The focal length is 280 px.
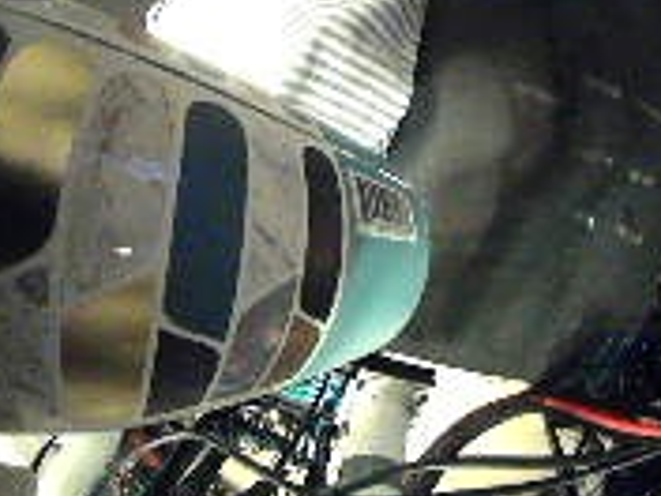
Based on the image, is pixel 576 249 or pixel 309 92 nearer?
pixel 309 92

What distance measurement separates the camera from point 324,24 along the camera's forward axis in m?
0.167

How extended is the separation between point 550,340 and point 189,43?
565 millimetres

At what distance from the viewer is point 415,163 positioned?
26.6 centimetres

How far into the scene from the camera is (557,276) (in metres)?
0.258

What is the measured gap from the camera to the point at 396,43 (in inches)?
7.82

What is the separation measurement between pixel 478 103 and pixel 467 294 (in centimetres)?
19.8

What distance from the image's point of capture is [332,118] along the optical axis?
208 mm

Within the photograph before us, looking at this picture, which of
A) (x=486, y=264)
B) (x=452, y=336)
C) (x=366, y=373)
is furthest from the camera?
(x=366, y=373)

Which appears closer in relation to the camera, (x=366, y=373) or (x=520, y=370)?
(x=520, y=370)

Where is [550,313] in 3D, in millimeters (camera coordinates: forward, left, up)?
(272, -249, -82)

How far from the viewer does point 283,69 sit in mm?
184

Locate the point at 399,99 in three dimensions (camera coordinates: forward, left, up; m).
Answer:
(0.209, -0.059, 0.120)

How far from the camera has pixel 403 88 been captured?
0.207m

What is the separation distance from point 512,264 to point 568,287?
0.262 feet

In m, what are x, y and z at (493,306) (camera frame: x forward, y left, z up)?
(0.288, -0.180, -0.068)

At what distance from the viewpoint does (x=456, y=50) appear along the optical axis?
22.0 cm

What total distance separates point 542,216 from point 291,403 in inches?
20.48

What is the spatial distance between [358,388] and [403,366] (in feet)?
0.283

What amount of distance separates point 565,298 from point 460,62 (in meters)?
0.279

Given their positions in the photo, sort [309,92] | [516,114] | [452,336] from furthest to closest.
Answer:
1. [452,336]
2. [516,114]
3. [309,92]

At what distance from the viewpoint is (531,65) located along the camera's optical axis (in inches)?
8.02

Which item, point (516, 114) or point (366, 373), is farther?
point (366, 373)
